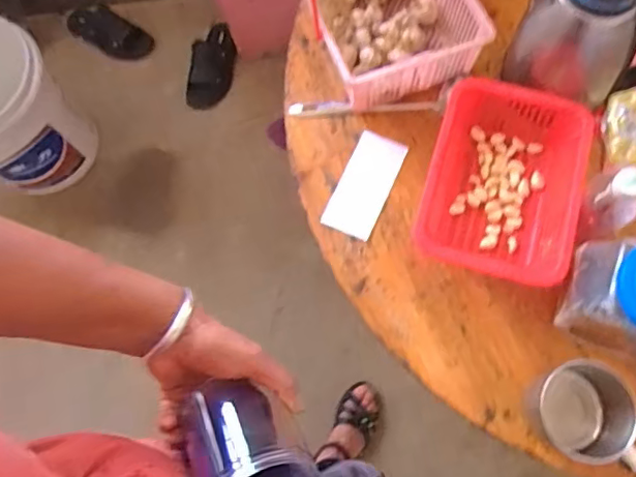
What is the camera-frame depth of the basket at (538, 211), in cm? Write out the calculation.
Opposite edges: (532, 88), (484, 274)
Real size parallel to the image plane ≈ 25.4 cm
Apparent size = sqrt((532 - 484)^2 + (274 - 88)^2) = 192 px
Focal length ≈ 580 px
Distance = focal length * real size / apparent size = 580 * 25.4 / 192 = 76.7 cm
